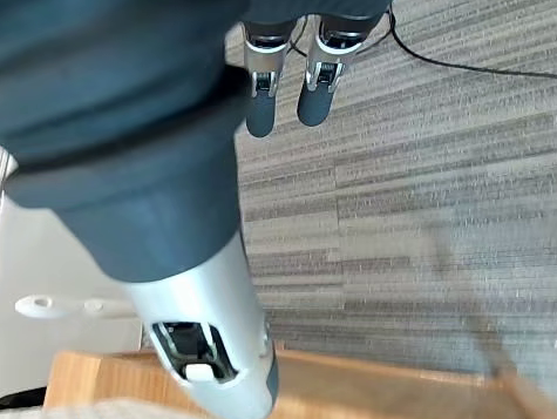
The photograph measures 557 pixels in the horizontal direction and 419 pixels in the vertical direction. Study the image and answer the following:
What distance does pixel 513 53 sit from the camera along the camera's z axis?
646 millimetres

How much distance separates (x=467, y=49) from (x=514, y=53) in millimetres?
67

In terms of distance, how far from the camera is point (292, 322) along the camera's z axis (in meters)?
0.674

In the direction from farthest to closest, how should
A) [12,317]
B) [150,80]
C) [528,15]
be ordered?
[528,15] > [12,317] > [150,80]

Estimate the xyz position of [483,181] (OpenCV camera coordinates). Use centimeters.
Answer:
(30.7, -4.2, 61.1)

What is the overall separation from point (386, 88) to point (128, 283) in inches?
28.82

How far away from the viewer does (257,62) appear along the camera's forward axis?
15.3 centimetres

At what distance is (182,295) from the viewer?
0.062 metres

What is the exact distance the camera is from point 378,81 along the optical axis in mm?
729

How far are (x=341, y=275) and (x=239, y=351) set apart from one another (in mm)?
605

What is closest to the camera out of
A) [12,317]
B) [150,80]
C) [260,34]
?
[150,80]

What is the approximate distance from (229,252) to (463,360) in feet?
1.953

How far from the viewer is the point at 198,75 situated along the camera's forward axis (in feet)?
0.163

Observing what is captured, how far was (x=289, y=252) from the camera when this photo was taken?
2.330ft

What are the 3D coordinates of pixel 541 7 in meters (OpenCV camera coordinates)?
(0.411, -0.319, 0.649)

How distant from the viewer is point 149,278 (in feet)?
0.194

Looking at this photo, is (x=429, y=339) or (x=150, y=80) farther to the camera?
(x=429, y=339)

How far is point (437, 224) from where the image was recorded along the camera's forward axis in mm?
621

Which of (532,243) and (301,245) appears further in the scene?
(301,245)

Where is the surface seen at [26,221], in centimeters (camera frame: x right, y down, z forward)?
(-42.2, 1.9, 57.0)

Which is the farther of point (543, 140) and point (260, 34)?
point (543, 140)

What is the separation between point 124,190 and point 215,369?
4.0cm

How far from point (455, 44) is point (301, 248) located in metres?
0.438
